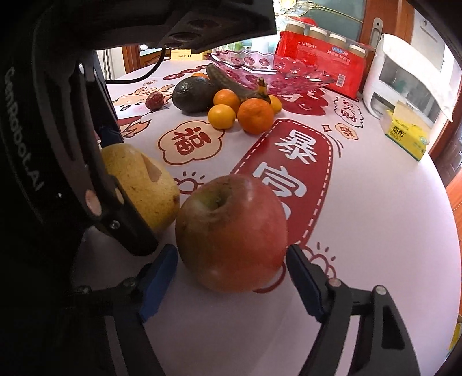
- Which is nearer the left edge of the frame, the red apple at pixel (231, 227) or the yellow pear?
= the yellow pear
- Two claims: the yellow pear is to the left of the red apple, or the yellow pear is to the right of the red apple, from the camera's view. Which direction appears in the false claim: left or right?
= right
- If a robot cleared objects in order of distance from the camera, nearest first, would the yellow pear be cleared before the avocado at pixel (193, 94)?
= yes
- Does the red apple miss out on being the more distant of it and the avocado from the lens?
= yes
